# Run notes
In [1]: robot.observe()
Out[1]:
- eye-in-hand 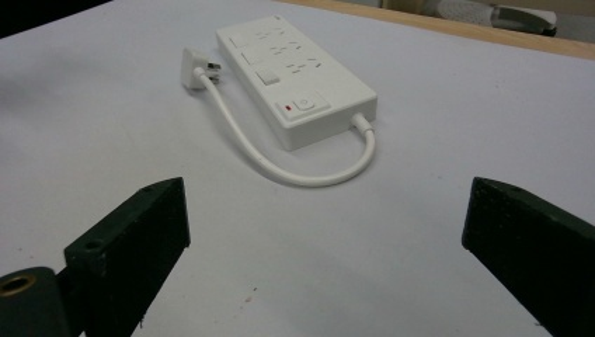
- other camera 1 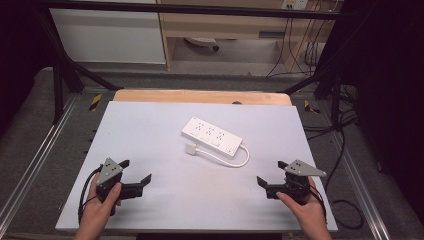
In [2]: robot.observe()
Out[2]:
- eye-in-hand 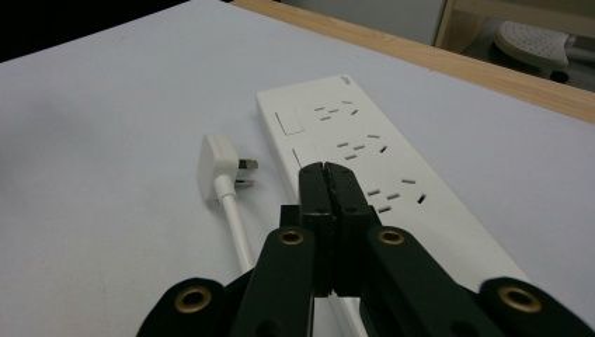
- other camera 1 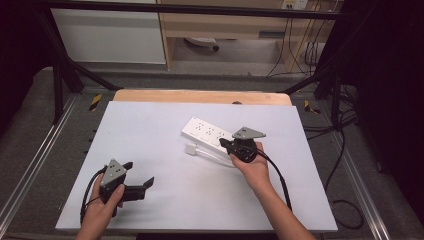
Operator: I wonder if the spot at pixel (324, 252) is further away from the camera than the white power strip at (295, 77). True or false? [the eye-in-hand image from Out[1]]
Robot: False
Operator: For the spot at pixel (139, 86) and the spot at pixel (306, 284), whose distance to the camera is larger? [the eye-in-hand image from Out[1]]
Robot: The spot at pixel (139, 86)
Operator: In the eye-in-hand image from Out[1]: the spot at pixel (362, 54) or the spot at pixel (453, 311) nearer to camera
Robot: The spot at pixel (453, 311)
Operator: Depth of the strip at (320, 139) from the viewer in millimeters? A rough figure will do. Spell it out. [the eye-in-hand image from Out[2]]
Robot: Two hundred ten millimetres
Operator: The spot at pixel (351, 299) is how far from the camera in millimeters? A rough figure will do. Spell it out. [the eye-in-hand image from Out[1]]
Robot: One hundred sixty-four millimetres
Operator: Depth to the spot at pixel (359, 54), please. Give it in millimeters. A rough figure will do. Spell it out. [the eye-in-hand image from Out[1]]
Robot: Three hundred fifty-three millimetres
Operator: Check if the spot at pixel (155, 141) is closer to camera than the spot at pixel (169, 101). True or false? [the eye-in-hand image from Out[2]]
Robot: True
